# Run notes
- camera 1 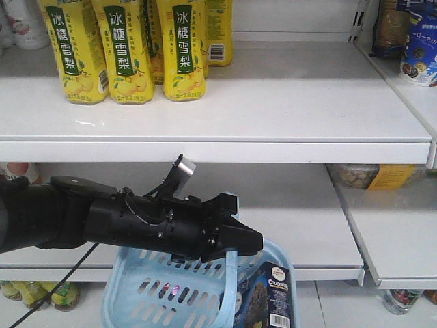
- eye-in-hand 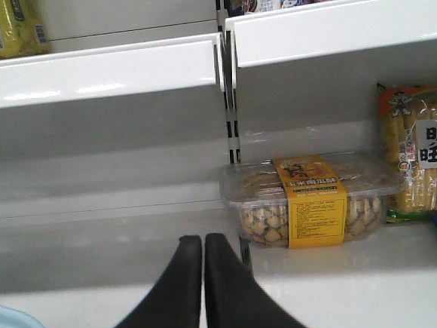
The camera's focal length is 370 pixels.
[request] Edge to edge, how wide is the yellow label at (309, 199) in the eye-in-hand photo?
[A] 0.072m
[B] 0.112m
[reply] A
